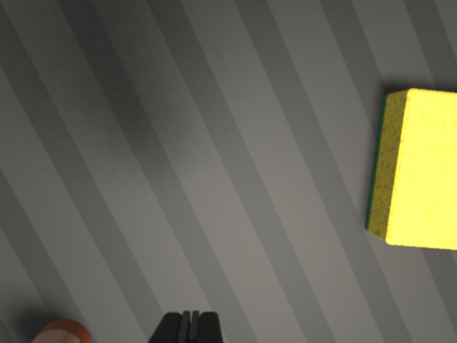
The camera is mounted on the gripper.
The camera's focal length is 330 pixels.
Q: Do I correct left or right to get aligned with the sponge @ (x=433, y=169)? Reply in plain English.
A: Measured against the claw, the sponge @ (x=433, y=169) lies right.
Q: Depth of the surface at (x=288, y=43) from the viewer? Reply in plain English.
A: From the look of it, the surface at (x=288, y=43) is 25.3 cm from the camera.
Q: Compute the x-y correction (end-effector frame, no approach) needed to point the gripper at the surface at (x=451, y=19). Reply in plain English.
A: To aim the arm at the surface at (x=451, y=19), jog it 19.0 cm right and 14.9 cm up.
